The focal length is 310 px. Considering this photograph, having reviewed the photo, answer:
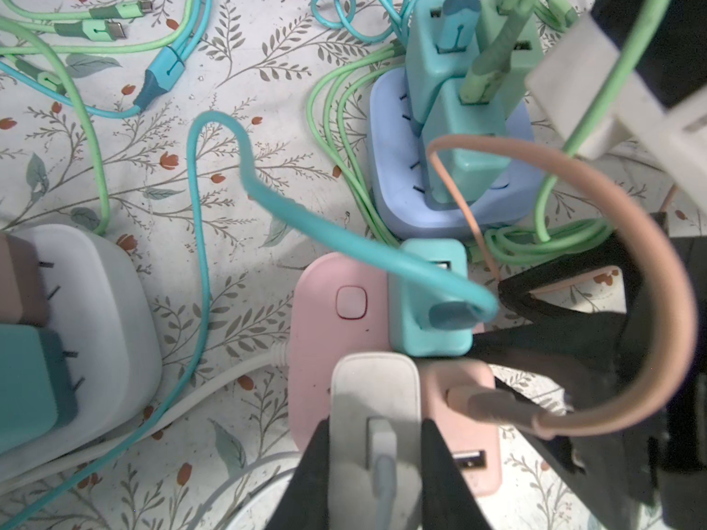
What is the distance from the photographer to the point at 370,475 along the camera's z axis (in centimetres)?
7.3

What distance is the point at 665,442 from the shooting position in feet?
0.233

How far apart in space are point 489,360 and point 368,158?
0.140 m

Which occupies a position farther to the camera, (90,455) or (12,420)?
(90,455)

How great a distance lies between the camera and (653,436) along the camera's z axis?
0.231 ft

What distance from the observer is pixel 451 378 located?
4.08 inches

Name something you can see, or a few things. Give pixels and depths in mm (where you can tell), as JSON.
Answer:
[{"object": "desk", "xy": [173, 186], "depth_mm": 198}, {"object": "teal plug", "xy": [431, 310]}, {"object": "blue socket strip", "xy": [411, 191], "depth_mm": 169}, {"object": "pink socket strip", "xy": [325, 329], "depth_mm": 151}, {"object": "white plug", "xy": [376, 391]}, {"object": "peach cable", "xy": [667, 280]}]

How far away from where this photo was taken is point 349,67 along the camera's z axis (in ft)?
0.708

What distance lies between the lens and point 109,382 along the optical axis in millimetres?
147

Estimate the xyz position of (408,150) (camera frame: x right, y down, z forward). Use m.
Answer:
(0.031, -0.060, 0.173)

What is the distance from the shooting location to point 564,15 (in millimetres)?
213

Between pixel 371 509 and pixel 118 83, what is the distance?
0.264 meters

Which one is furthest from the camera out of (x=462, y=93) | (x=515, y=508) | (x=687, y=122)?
(x=515, y=508)

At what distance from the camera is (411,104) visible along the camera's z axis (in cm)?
16.3

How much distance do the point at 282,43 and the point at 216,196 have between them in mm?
114

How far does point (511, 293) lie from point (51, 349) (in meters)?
0.218

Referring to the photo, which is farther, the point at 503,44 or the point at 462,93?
the point at 462,93

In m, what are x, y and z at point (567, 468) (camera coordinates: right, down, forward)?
(0.073, 0.065, 0.101)
